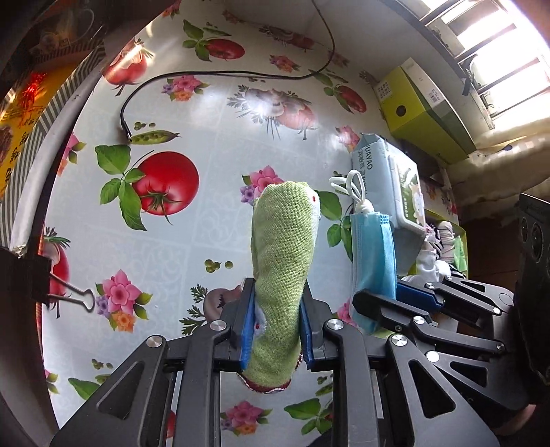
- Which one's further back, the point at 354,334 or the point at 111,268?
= point at 111,268
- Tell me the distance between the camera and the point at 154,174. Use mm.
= 179
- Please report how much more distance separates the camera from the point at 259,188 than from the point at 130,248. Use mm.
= 56
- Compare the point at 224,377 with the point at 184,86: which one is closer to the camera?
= point at 224,377
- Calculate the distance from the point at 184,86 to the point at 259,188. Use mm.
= 170
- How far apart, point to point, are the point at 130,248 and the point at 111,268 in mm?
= 27
